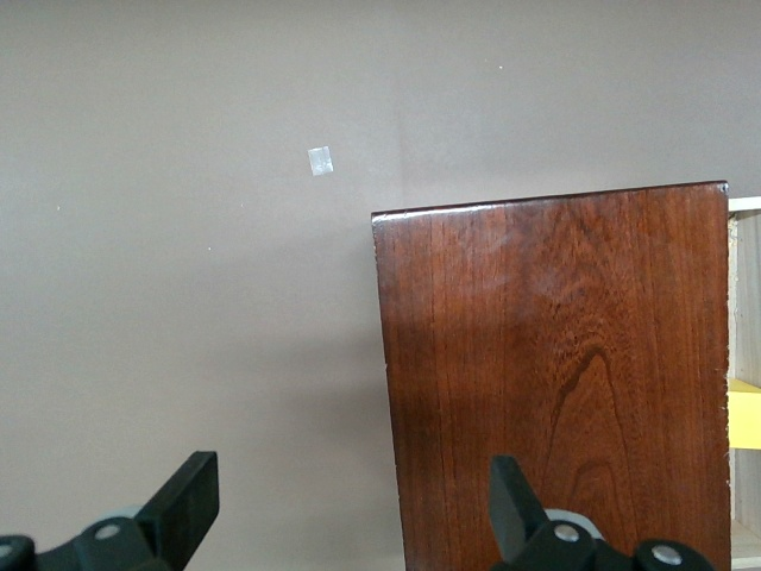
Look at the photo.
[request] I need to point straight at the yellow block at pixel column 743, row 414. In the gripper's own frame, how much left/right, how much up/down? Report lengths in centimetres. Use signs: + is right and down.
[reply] [31.2, 6.1]
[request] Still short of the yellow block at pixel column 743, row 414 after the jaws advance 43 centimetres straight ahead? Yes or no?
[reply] No
